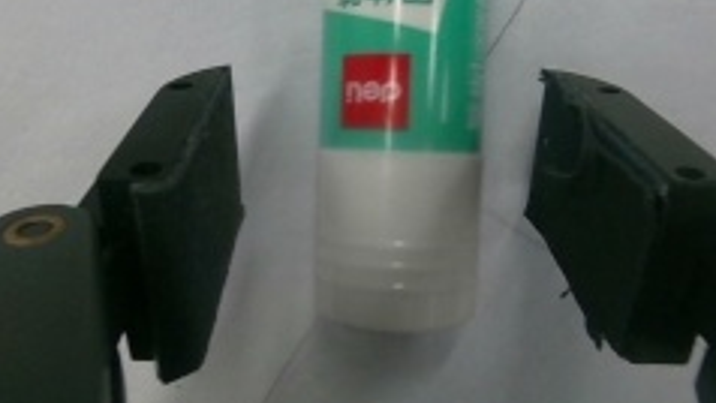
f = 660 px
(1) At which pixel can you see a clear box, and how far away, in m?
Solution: not in the image
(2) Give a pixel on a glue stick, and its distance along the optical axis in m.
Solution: 401,49, 0.088 metres
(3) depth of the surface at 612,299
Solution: around 0.082 metres
